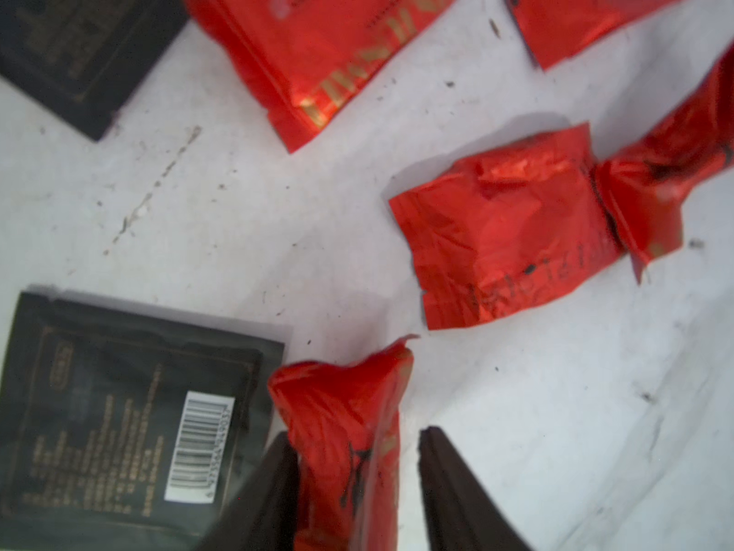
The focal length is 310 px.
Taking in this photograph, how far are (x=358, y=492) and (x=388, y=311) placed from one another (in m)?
0.065

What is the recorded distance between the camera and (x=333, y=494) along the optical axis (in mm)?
71

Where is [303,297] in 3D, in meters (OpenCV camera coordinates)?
(-0.025, 0.008, 0.120)

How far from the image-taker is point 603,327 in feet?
0.490

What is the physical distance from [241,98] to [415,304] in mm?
102

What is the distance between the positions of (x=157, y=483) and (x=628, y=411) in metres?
0.204

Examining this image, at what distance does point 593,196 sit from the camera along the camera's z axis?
12.2 cm

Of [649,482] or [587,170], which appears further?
[649,482]

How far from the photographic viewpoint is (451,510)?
3.00 inches

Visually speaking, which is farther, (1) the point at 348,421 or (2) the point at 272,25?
(2) the point at 272,25

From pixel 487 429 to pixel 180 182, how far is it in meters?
0.156

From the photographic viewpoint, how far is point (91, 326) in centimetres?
10.4

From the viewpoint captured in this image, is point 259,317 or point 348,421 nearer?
point 348,421

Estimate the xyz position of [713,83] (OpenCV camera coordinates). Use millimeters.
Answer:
(138, -71, 126)

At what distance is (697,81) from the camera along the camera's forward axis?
0.527ft

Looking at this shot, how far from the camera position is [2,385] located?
3.91 inches

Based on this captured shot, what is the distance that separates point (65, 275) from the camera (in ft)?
0.340

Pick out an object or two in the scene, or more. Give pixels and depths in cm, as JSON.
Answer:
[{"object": "table", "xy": [208, 215], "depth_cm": 11.3}, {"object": "black barcoded sachet", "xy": [113, 420], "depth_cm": 10.5}, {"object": "red foil sachet", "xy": [342, 396], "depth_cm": 8.1}]
